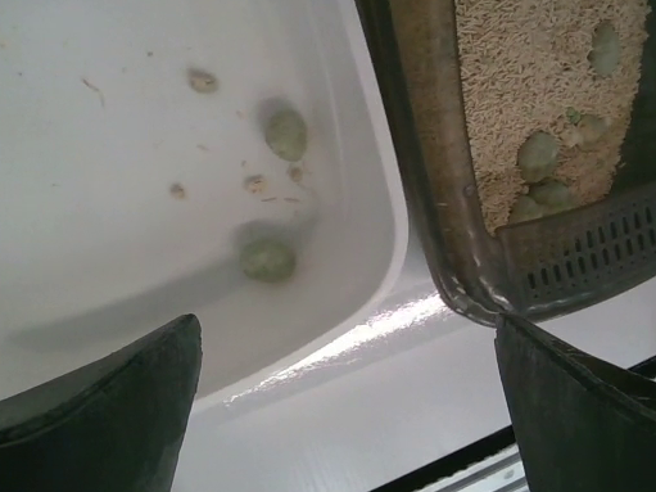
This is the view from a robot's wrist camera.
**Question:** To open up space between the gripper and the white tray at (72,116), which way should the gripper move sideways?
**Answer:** right

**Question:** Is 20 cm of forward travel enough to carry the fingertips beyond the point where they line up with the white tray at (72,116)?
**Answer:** yes

